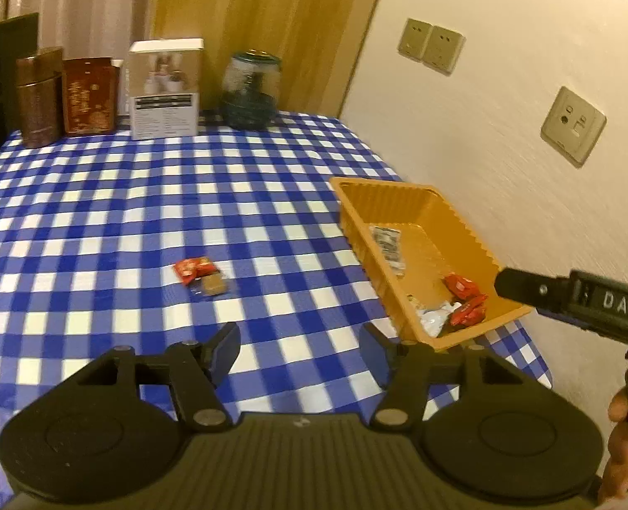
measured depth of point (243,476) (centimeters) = 4
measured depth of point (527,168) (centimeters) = 38
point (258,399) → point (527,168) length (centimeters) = 48
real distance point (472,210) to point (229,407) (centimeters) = 48
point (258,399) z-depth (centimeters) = 25
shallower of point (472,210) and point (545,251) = point (545,251)
